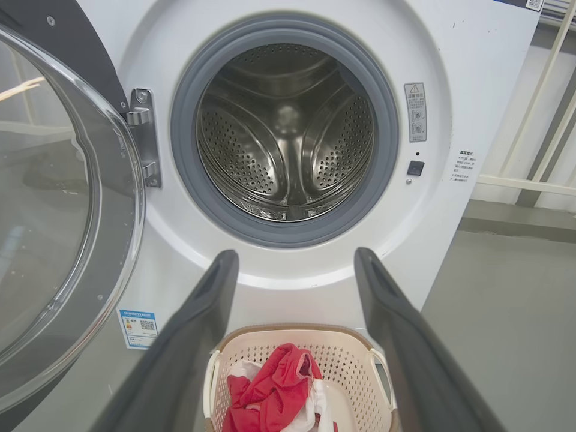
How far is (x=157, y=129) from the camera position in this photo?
44.0cm

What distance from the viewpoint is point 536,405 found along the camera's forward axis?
23.45 inches

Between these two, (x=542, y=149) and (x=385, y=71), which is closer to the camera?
(x=385, y=71)

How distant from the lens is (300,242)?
1.706 ft

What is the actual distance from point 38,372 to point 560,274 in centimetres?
157.9

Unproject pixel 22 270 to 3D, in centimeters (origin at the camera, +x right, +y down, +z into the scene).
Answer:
(-25.2, 5.2, 27.3)

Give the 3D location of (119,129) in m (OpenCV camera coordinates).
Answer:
(-0.154, -0.079, 0.272)

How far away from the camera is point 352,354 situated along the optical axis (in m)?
0.57

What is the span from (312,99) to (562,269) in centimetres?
125.9

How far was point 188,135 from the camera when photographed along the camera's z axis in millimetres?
442

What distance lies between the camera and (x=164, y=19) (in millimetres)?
380

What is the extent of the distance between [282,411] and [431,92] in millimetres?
521

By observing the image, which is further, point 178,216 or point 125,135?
point 178,216

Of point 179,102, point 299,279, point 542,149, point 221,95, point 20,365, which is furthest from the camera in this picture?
point 542,149

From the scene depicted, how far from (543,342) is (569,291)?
1.299ft

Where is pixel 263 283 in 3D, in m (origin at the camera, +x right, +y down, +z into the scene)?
(-0.044, 0.128, 0.543)

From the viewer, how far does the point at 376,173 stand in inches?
18.20

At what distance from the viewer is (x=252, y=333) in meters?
0.56

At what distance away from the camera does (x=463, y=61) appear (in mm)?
378

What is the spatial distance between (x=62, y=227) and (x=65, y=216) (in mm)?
12

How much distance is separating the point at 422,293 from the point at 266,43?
0.50 m

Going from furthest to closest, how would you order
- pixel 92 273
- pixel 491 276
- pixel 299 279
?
pixel 491 276, pixel 299 279, pixel 92 273
